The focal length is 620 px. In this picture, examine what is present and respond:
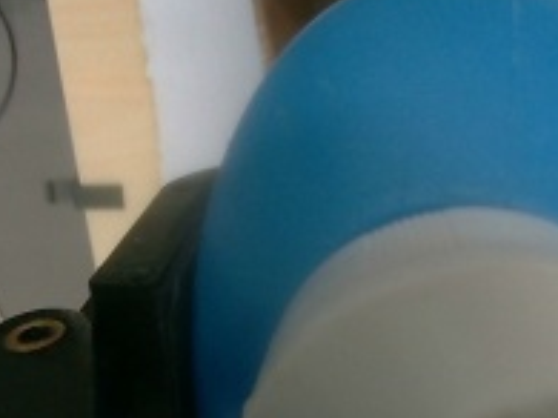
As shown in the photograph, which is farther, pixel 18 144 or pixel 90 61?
pixel 18 144

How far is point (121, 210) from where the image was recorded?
54.8cm

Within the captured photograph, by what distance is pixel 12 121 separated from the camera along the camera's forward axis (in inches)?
50.08

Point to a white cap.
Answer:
(493, 387)

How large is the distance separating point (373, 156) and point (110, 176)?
0.487m

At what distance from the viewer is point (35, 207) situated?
51.26 inches

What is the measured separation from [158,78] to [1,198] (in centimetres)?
94.4

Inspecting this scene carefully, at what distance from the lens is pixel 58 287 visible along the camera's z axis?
133.0 cm

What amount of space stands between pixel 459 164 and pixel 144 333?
49 millimetres

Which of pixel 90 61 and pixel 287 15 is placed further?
pixel 90 61

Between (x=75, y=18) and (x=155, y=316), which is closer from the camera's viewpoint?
(x=155, y=316)

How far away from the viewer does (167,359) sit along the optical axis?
91 millimetres

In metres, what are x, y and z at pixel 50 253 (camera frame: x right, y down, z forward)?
(-0.460, 0.088, 1.318)

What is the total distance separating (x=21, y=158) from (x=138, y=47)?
0.873 metres

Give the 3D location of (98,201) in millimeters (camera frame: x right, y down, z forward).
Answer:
(-153, -7, 551)

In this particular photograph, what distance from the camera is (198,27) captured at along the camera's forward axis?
18.93 inches

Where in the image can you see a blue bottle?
(450, 141)

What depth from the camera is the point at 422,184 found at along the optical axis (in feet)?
0.257

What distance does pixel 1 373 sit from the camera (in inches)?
3.12
